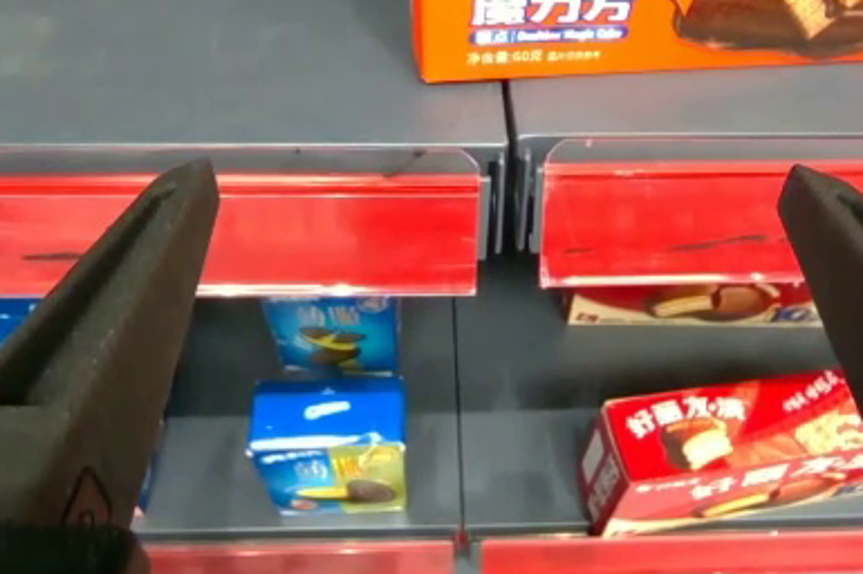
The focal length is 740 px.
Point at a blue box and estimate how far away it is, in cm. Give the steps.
Position in the image: (328, 424)
Edges: (249, 448), (402, 443)
Span in pixels = √((402 - 249)² + (448 - 443)²) = 153 px
Physical span ≈ 9.3 cm
Depth = focal length · physical span / span in pixels = 740 · 9.3 / 153 = 45.0 cm
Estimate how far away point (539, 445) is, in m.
0.570
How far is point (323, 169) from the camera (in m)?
0.223
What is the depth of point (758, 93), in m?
0.238
